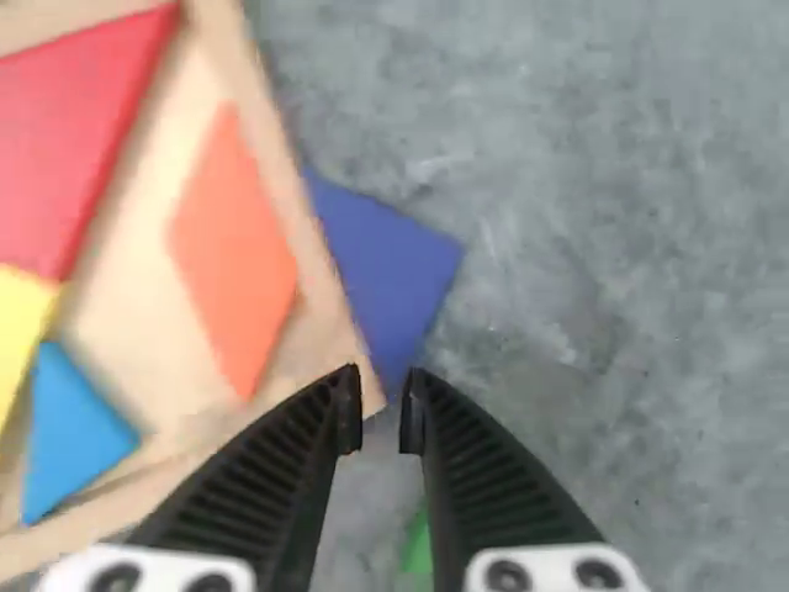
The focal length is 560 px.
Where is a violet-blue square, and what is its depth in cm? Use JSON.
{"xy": [382, 278], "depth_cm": 15.7}
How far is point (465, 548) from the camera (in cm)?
7.9
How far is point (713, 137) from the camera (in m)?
0.175
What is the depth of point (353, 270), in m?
0.156
